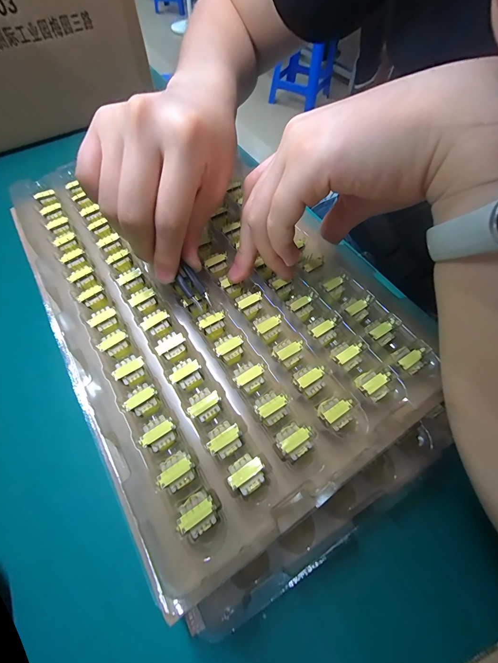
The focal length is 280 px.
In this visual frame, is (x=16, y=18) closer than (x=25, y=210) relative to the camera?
No

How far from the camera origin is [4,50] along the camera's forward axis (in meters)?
0.304

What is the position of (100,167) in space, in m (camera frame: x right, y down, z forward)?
(-0.084, -0.093, 0.154)

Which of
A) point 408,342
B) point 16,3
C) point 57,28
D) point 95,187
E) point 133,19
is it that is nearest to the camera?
point 95,187

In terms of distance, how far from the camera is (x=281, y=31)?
0.246 metres

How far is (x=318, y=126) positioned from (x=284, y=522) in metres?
0.194

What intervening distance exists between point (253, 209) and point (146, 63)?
0.414 metres

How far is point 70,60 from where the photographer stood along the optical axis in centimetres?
33.8

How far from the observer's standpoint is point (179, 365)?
0.180 meters

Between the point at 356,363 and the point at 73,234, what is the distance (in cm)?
24.5

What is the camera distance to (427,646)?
6.26 inches

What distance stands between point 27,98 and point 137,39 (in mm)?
165

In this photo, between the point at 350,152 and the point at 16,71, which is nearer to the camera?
the point at 350,152

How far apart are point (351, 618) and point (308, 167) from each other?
9.79 inches

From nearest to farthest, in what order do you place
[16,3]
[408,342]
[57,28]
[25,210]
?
1. [408,342]
2. [25,210]
3. [16,3]
4. [57,28]

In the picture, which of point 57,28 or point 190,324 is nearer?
point 190,324

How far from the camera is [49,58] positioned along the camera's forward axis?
32.7 cm

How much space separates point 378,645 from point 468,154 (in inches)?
9.68

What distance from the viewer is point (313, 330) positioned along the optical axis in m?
0.191

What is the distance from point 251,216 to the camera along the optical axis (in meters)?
0.165

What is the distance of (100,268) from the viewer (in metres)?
0.210

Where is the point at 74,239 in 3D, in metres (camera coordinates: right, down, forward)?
(-0.148, -0.077, 0.229)

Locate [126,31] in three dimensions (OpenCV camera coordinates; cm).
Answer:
(-15.9, -38.9, 35.2)
